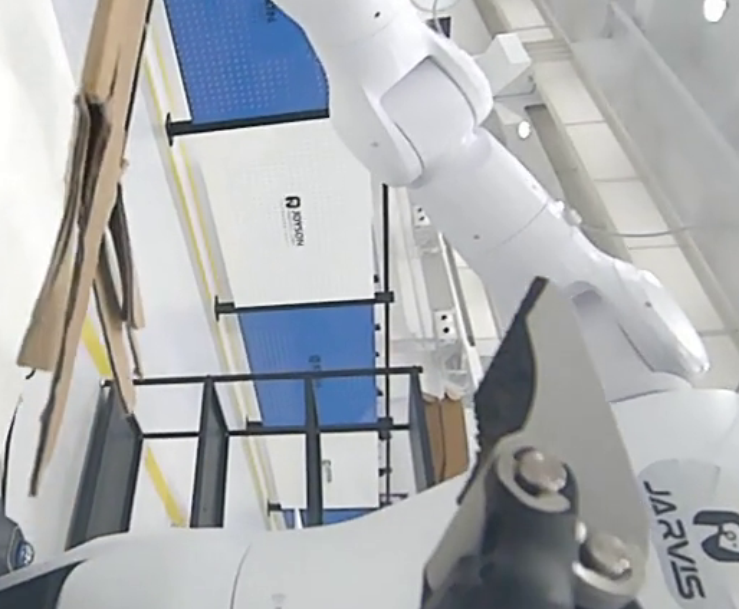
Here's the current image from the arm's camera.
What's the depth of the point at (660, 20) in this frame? 5139 mm
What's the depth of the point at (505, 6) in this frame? 6080 mm
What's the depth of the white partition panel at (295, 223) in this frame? 4007 mm
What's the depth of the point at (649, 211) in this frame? 5405 mm
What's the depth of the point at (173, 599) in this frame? 573 mm
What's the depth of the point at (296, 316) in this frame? 4219 mm
